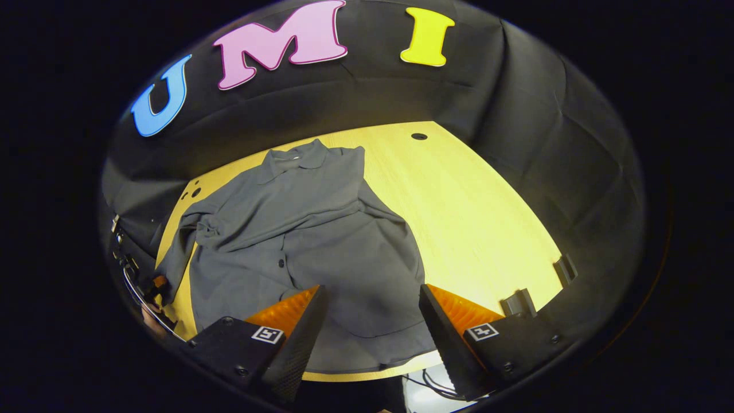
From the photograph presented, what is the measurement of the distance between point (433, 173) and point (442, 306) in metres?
0.395

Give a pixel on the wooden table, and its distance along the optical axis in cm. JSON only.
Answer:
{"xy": [476, 212], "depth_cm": 34.4}

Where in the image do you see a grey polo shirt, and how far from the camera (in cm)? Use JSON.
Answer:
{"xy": [309, 229], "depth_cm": 34.0}

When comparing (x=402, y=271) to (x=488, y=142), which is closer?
(x=402, y=271)

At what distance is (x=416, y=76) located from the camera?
41.1 centimetres

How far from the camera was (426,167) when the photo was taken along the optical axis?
450 millimetres

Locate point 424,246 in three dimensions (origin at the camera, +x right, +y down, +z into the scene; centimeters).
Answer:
(10.0, 7.0, 30.8)

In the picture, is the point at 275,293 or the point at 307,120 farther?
the point at 307,120

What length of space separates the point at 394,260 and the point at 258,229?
0.282 metres

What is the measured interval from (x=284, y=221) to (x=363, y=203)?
16.4 centimetres

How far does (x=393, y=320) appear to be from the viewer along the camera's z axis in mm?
217

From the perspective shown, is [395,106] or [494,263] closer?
[494,263]

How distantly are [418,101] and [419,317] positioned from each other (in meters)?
0.700

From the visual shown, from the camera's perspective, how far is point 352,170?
424mm

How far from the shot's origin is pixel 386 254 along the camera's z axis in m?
0.287

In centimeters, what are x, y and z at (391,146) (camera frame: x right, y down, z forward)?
(7.3, -22.4, 52.6)

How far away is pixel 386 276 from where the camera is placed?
262 millimetres

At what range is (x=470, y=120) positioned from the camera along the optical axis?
58.5 centimetres

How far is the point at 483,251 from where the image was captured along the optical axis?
0.937ft
